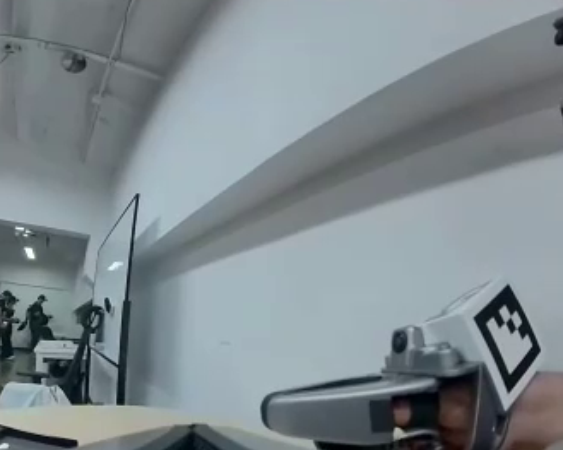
- How much distance separates the camera from the surface at <213, 334>?
A. 96 cm B. 21 cm C. 45 cm
- A
- Find the distance between the surface at <195, 315> and the camera.
A. 62 cm B. 36 cm C. 107 cm
- C
- Is the surface at <52, 288> more than 800 cm from where the picture was taken?
A. No B. Yes
- A
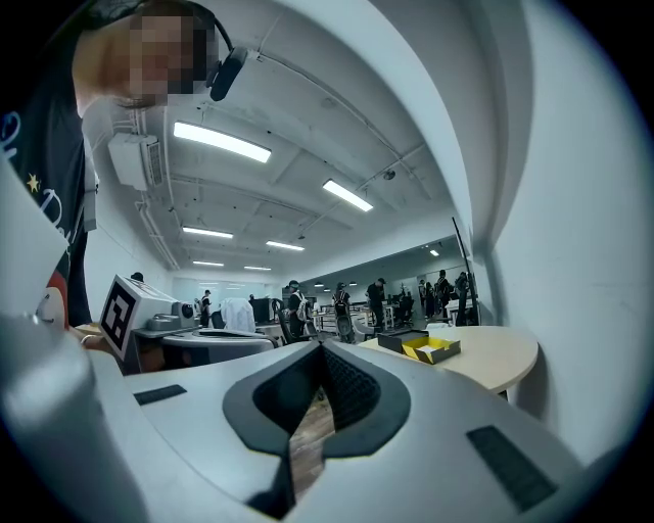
- How much distance separates the camera from the surface at <242, 267>?
A. 543 cm B. 1159 cm C. 2475 cm
- A
- Find the distance between the surface at <257, 319> and the camera.
A. 277 cm B. 517 cm
- A
- Is the surface at <393, 317> more than 600 cm from where the picture was taken?
A. Yes B. No
- B
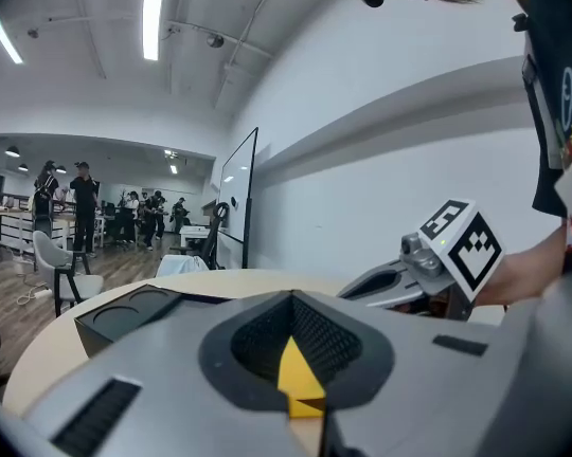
- How much distance separates the camera from the surface at <309, 147>?
A. 93 cm B. 50 cm
- A
- Find the distance between the surface at <333, 130> and the camera.
A. 109 cm B. 71 cm
- B
- Is the surface at <264, 262> more than 200 cm from where the picture was taken?
A. No B. Yes
- A
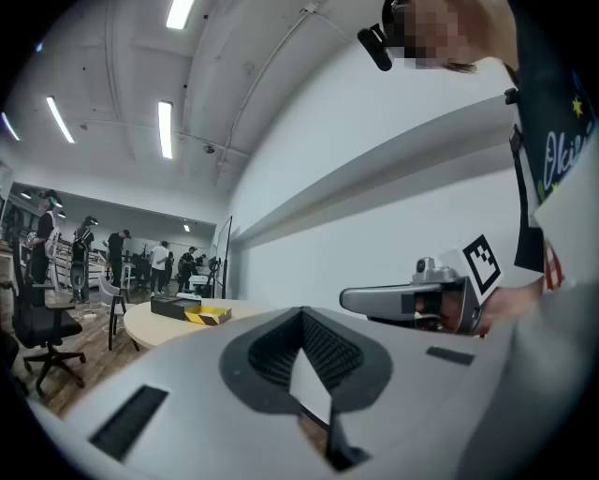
- How much distance separates the camera from the surface at <352, 146>?
A. 104 cm B. 53 cm C. 27 cm
- B
- Find the distance between the surface at <222, 212> and the camera.
A. 738 cm B. 337 cm
- B
- Is the surface at <290, 187> more than 40 cm from where the picture was taken?
A. Yes B. No
- A
